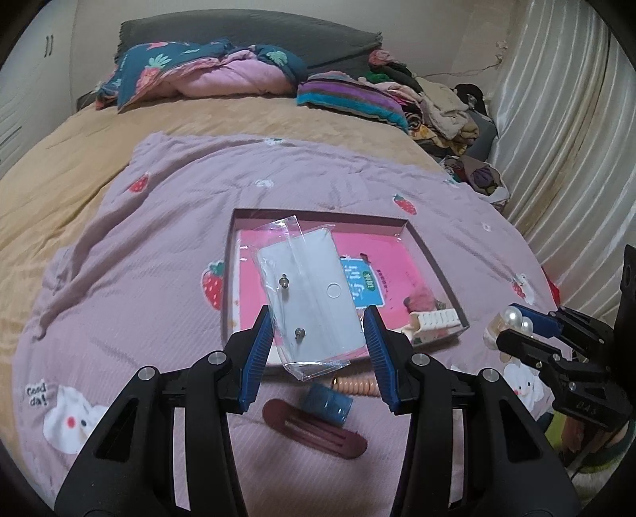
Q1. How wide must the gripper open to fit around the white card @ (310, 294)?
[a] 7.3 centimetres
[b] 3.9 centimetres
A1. [b]

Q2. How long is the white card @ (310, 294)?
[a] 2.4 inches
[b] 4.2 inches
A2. [a]

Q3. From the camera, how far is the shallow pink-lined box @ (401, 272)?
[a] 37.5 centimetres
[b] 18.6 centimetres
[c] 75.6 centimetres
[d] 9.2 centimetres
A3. [a]

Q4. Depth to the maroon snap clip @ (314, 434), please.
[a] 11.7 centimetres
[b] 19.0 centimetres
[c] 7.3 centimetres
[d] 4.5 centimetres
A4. [b]

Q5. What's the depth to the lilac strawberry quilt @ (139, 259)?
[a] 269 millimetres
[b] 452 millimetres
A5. [a]

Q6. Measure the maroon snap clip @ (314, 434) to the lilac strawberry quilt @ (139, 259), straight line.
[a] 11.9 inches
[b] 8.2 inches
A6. [a]

